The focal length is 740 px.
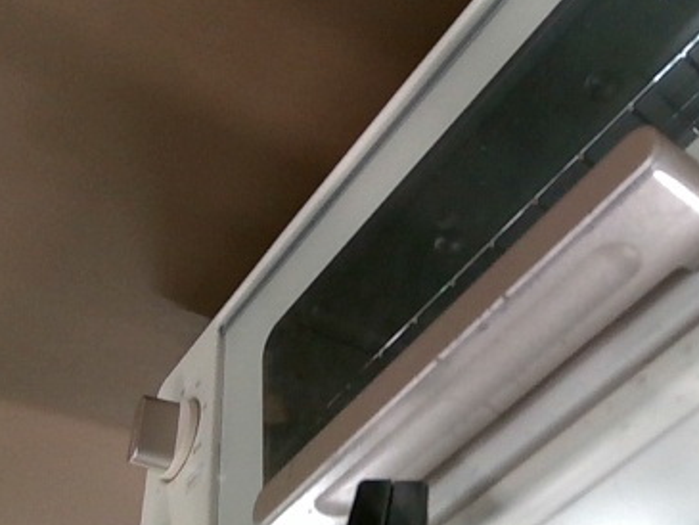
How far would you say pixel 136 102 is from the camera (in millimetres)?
314

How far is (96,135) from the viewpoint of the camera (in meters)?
0.322

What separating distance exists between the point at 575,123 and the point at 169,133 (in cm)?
16.9

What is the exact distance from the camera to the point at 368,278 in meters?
0.338

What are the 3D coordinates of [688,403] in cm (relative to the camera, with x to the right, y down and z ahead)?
(6.7, 2.8, 13.8)

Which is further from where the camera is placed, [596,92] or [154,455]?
[154,455]

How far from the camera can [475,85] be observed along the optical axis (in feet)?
0.828

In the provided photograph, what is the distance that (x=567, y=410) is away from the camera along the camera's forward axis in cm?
15.0

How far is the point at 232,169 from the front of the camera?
1.117 ft

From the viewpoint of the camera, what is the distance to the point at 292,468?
0.607 ft

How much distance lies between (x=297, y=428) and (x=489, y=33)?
160mm

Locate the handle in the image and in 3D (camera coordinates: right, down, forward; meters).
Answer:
[500, 340], at (0.031, 0.016, 0.147)

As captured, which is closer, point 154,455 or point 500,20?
point 500,20

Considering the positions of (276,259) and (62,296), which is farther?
(62,296)

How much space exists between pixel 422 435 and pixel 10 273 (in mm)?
269

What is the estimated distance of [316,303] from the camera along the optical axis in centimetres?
32.4

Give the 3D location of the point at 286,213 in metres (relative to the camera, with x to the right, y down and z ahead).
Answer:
(-0.029, -0.023, 0.360)

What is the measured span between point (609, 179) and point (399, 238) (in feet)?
0.652
